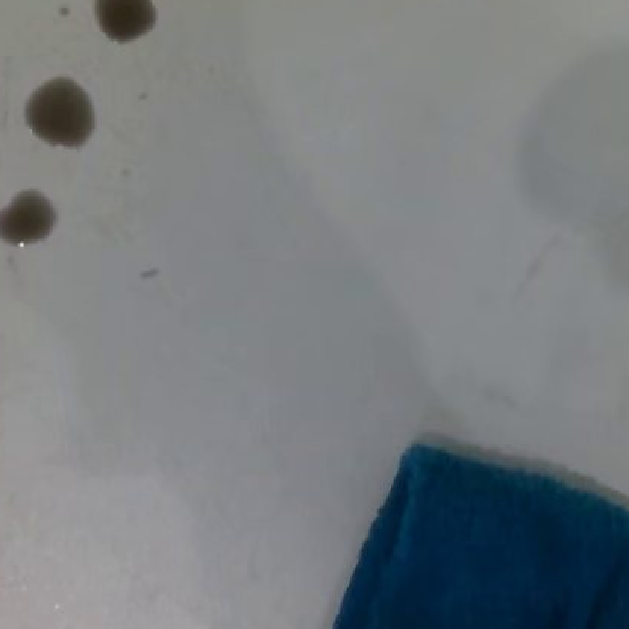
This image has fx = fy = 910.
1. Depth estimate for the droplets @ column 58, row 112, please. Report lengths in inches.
It's 7.8 inches away.
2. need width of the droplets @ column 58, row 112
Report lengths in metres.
About 0.015 metres across.
